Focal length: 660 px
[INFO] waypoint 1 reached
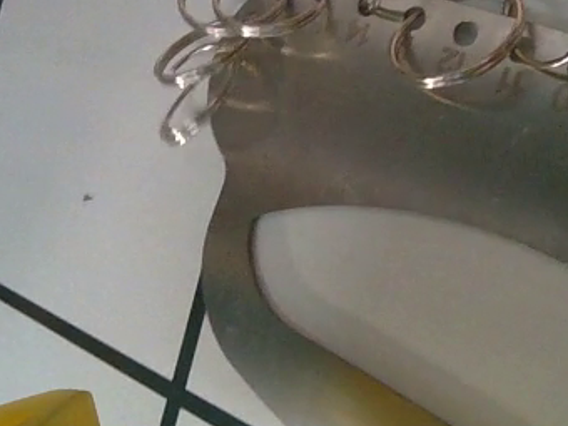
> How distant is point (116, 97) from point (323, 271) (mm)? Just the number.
72
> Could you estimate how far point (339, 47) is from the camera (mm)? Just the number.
123
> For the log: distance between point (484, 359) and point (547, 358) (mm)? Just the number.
10
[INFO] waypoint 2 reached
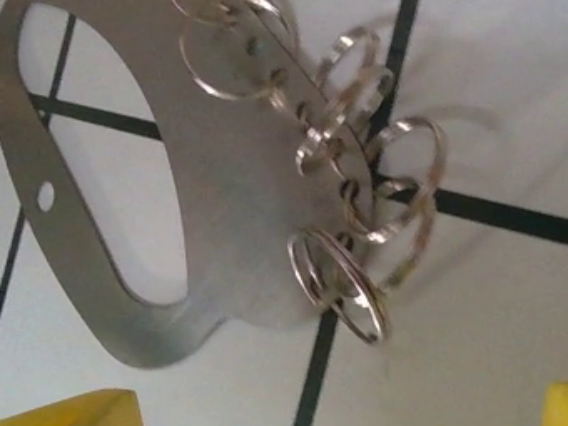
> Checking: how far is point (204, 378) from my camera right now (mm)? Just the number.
136
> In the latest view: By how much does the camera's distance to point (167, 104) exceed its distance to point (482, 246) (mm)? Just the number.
45
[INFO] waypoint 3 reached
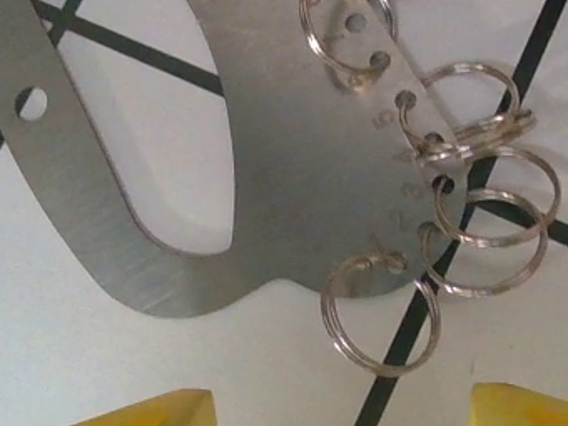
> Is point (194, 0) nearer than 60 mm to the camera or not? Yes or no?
No
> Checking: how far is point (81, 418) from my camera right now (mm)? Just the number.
137
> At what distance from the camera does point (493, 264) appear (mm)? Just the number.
124
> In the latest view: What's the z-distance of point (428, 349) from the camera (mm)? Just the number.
123
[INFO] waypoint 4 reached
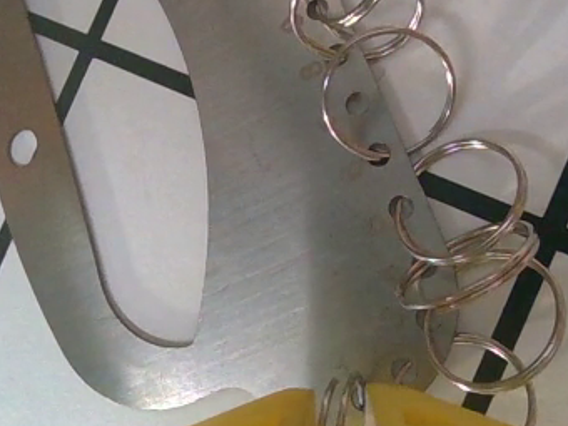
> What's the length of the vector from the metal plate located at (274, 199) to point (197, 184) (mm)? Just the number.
17
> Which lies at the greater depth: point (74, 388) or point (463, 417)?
point (74, 388)
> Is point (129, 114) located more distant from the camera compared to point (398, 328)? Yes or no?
Yes
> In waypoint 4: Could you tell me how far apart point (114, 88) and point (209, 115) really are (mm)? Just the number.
24
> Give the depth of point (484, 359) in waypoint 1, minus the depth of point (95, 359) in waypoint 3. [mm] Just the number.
-34
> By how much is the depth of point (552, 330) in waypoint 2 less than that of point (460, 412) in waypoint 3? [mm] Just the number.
24
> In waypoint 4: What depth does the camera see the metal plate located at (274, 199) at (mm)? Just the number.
121
